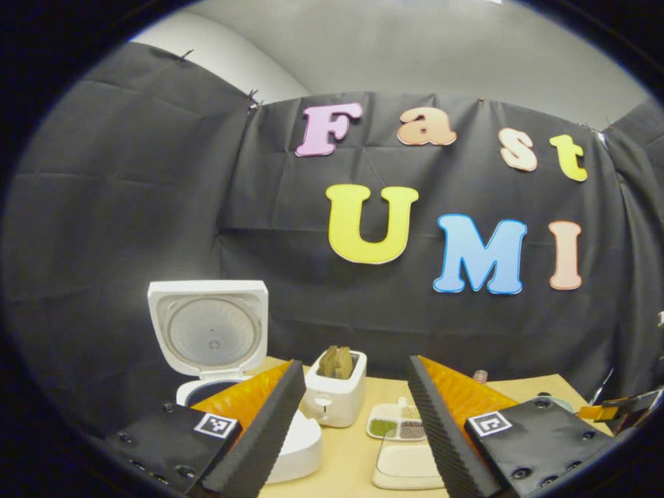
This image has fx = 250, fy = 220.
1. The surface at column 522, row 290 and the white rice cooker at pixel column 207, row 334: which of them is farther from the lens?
It would be the surface at column 522, row 290.
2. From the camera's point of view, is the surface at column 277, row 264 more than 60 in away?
No.
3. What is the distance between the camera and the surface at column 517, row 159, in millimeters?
Its depth is about 730 mm.
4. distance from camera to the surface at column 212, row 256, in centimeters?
Roughly 99.8 cm from the viewpoint.
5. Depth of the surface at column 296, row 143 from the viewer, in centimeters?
I'd say 102.8 cm.
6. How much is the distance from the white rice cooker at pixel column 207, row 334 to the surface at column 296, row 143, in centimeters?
Around 97.6 cm, point to point.
